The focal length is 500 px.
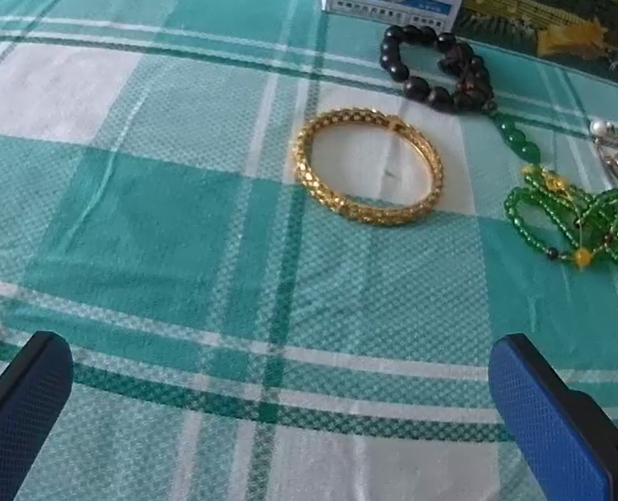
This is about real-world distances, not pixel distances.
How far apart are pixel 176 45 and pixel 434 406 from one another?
21.5 centimetres

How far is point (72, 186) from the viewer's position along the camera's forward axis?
0.181 metres

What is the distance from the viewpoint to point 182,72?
233mm

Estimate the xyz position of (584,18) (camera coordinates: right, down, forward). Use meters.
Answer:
(0.189, -0.150, 0.273)

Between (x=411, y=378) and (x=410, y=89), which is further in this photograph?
(x=410, y=89)

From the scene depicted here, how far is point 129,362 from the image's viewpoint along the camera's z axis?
0.483 feet

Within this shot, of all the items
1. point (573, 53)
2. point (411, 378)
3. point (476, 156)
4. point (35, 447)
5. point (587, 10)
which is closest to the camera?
point (35, 447)

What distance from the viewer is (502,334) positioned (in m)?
0.178

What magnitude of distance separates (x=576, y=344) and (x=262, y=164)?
5.94 inches

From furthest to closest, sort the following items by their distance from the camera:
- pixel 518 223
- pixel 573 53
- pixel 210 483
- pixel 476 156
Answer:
pixel 573 53, pixel 476 156, pixel 518 223, pixel 210 483

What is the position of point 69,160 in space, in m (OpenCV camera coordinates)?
(-0.099, -0.036, 0.187)

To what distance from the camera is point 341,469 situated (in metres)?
0.141

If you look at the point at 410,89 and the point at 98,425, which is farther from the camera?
the point at 410,89

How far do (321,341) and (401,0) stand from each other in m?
0.224

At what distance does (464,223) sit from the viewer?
0.677 ft

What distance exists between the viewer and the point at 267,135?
216 mm

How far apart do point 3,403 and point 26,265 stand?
0.315 ft

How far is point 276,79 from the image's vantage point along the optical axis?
0.240 meters

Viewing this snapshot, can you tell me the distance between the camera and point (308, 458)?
0.142 m

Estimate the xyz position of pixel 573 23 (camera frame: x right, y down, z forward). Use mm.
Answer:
(182, -147, 278)

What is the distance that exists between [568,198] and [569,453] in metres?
0.174

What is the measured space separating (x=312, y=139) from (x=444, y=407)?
0.418ft

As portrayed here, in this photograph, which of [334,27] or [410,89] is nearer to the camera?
[410,89]
